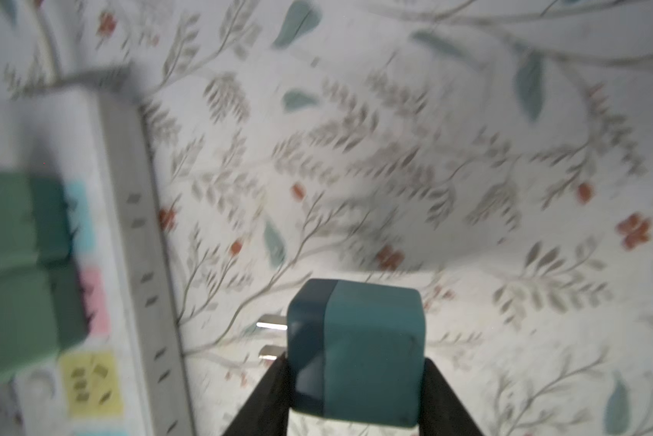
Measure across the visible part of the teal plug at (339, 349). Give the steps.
True size ≈ 4.4 cm
Endpoints: (287, 344), (424, 359)
Apparent size = √((424 − 287)² + (359 − 344)²) = 138 px
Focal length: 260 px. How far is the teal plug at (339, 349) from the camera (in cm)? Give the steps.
Distance from the camera = focal length × true size ÷ apparent size = 260 × 4.4 ÷ 138 = 8.3 cm
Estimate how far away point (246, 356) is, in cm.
16.1
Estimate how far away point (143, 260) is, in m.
0.144
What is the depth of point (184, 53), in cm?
15.2
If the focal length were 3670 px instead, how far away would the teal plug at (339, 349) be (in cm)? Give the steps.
Distance from the camera = focal length × true size ÷ apparent size = 3670 × 4.4 ÷ 138 = 117.0 cm
